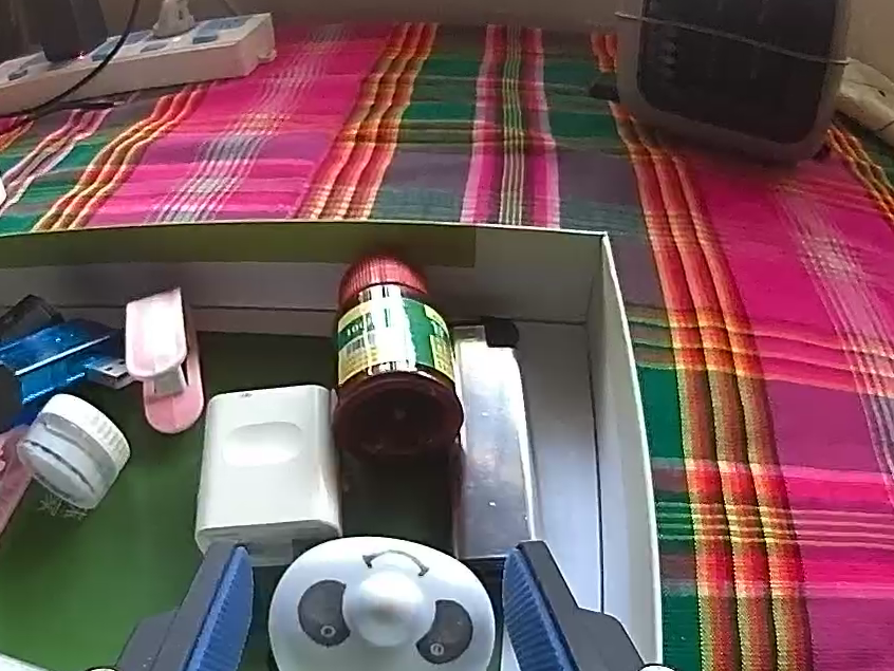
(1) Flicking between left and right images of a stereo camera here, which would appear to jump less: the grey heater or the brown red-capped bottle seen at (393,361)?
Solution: the grey heater
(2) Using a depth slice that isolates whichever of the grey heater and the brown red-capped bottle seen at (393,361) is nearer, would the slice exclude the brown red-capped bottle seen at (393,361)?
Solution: no
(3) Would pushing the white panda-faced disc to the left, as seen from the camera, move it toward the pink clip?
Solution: yes
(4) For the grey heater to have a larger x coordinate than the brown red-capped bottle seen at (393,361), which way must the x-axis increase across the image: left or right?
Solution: right
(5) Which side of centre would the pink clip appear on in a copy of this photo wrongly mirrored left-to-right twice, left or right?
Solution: left
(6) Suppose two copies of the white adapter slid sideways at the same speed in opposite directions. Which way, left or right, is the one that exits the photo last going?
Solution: right
